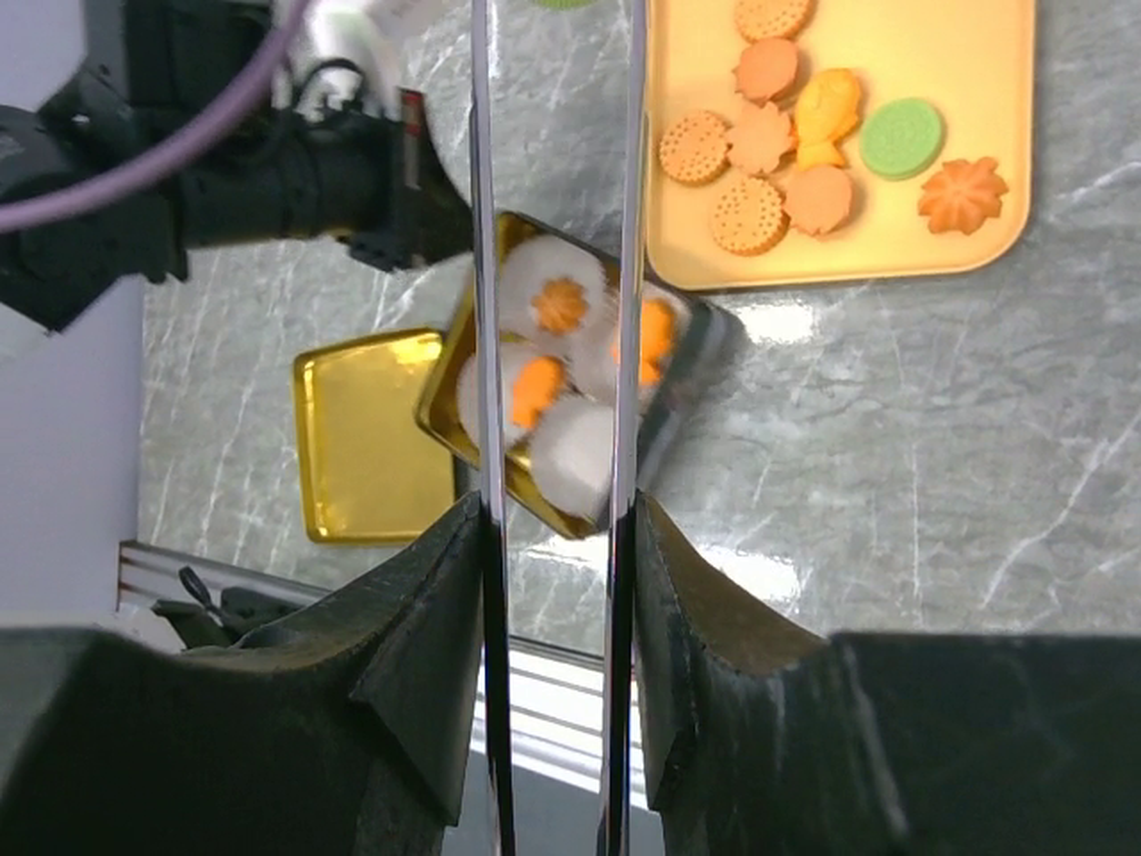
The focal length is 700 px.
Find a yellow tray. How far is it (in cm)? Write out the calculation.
Pixel: (378, 480)
Edge pixels: (364, 340), (383, 542)
Size in pixels = √((383 − 364)² + (542 − 340)²) = 203 px
Physical size ≈ 17.7 cm
Distance = focal length × physical size / size in pixels = 700 × 17.7 / 203 = 61.0 cm
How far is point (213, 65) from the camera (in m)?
0.29
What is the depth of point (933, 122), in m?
0.39
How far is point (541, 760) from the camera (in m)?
0.53
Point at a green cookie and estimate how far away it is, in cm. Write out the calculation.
Pixel: (901, 138)
Edge pixels: (875, 112), (928, 165)
Size in pixels = √((928 − 875)² + (165 − 112)²) = 75 px
Physical size ≈ 4.4 cm
Distance = focal length × physical size / size in pixels = 700 × 4.4 / 75 = 41.1 cm
